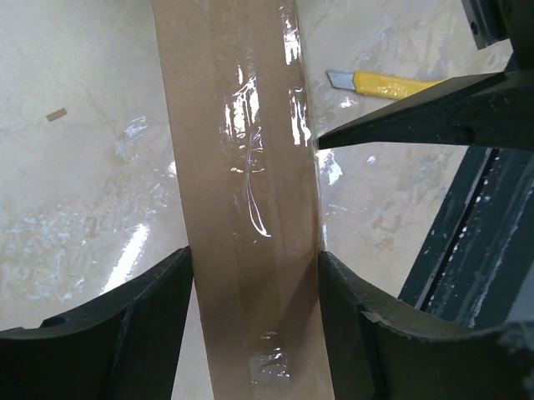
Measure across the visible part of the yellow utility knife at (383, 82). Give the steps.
Real size ≈ 2.3 cm
Endpoints: (382, 96), (385, 75)
Apparent size = √((385 − 382)² + (96 − 75)²) = 21 px
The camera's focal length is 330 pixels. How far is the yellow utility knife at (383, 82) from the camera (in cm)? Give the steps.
Depth = focal length × real size / apparent size = 330 × 2.3 / 21 = 36.1 cm
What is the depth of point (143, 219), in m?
0.323
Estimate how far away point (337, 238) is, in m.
0.367
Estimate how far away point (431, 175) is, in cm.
39.0
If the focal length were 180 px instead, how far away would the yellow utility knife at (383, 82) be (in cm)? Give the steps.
Depth = focal length × real size / apparent size = 180 × 2.3 / 21 = 19.7 cm
